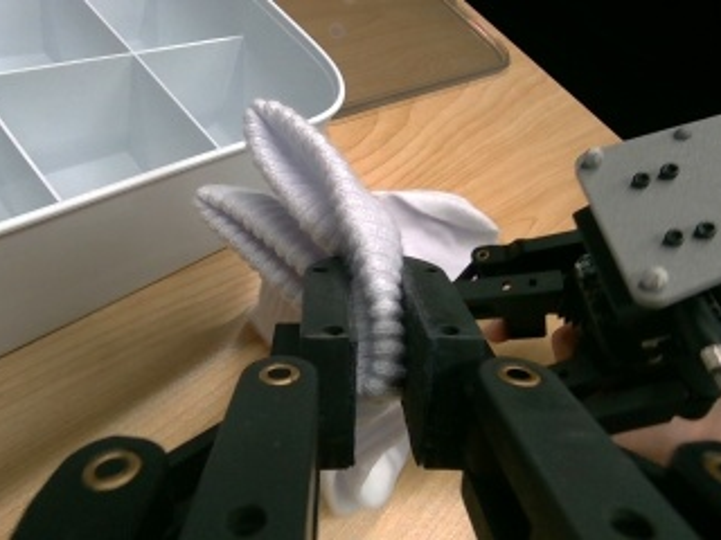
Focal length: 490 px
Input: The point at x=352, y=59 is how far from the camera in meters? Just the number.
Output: 0.490
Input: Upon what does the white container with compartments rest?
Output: The white container rests on a wooden table.
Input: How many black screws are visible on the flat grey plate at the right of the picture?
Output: Four black screws
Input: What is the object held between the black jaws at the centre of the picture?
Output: It is a soft, whitish fabric item with a ribbed knit edge, resembling a sock or a glove.
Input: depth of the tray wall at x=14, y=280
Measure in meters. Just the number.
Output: 0.191
